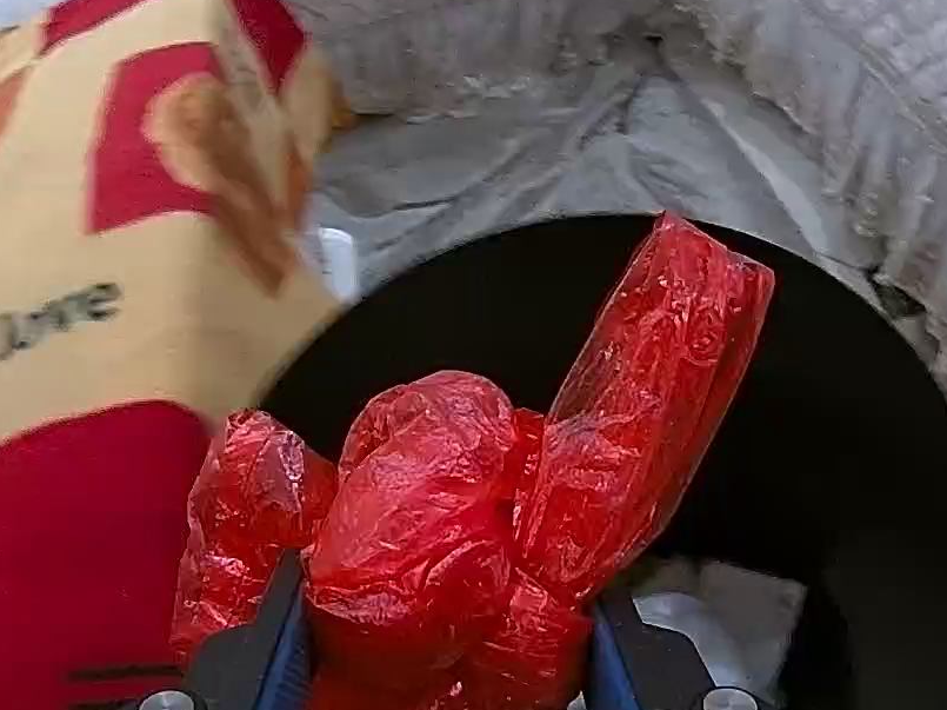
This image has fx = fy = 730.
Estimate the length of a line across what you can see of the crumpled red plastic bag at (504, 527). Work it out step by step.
True size ≈ 5.2 cm
Endpoints: (432, 374), (579, 686)
Apparent size = √((579 − 432)² + (686 − 374)²) = 345 px
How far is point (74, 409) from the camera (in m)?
0.206
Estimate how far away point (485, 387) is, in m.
0.110
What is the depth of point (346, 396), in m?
0.223
